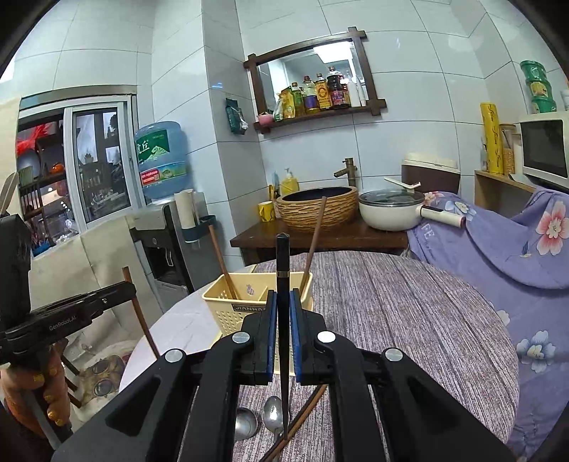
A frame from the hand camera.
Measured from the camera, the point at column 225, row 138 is 1.00 meters away.
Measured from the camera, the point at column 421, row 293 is 0.40 meters away.
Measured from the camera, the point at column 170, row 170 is 0.91 meters away.
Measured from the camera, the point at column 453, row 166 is 0.74 meters away.
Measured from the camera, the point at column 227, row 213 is 1.07 meters away.
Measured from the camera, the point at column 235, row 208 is 1.10 meters away.
